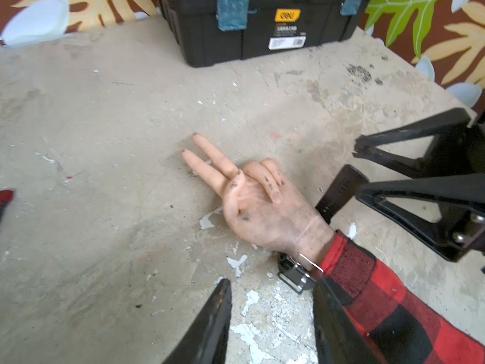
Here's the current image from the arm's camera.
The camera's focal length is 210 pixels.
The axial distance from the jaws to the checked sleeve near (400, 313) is 4.6 centimetres.
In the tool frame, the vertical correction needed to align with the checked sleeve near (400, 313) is 9.2 centimetres down.
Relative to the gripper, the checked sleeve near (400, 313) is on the right.
